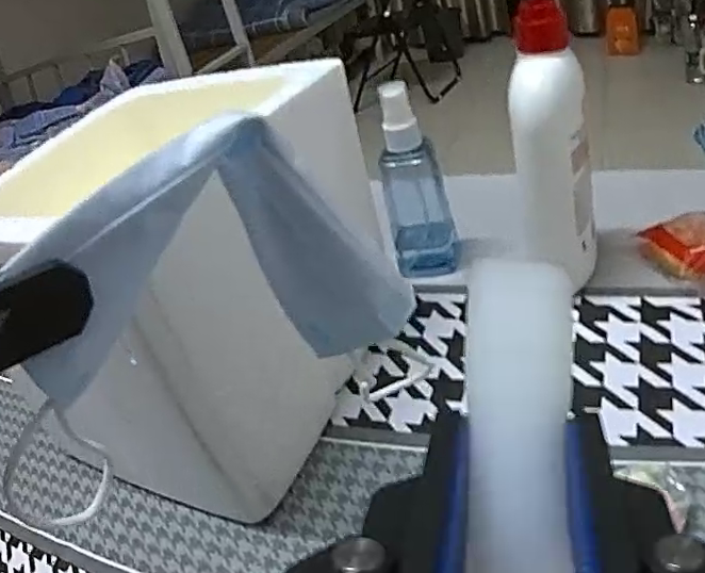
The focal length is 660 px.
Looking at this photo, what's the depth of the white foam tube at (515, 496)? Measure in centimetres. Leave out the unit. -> 10.7
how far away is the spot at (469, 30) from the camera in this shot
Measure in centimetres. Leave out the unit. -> 367.6
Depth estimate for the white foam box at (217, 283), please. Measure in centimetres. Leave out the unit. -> 26.1
